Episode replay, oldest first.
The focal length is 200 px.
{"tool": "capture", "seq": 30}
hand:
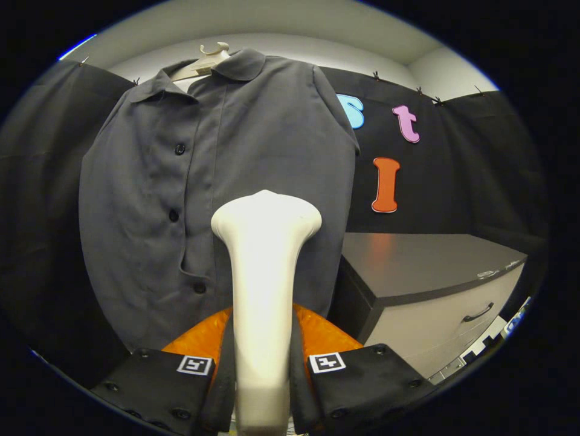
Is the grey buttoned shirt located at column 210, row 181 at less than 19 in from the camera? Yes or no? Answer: yes
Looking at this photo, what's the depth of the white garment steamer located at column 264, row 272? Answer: Depth: 5 in.
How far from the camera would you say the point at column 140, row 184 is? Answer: Approximately 8 in.
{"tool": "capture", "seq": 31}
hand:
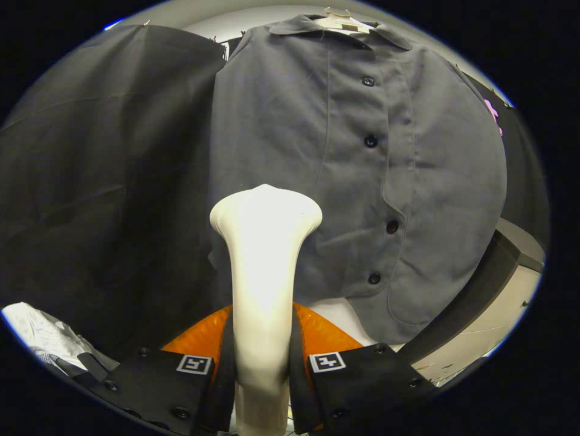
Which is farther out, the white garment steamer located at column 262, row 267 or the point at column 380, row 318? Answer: The point at column 380, row 318 sits farther back.
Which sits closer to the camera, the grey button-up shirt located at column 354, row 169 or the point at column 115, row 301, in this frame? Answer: That's the grey button-up shirt located at column 354, row 169.
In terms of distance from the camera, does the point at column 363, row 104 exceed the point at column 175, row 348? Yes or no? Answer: yes
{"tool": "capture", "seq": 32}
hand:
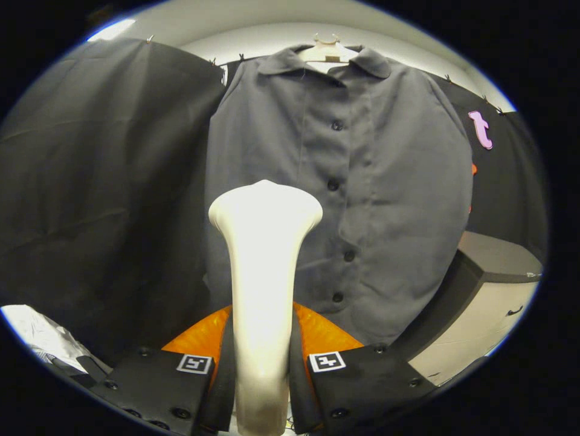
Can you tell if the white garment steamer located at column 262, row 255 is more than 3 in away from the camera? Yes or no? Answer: yes
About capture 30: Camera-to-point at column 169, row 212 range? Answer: Roughly 8 in from the viewpoint.
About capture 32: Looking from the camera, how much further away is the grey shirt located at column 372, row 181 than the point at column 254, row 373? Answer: Roughly 7 in.
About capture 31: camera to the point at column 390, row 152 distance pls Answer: About 7 in.
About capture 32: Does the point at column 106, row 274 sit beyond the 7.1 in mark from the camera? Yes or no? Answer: yes
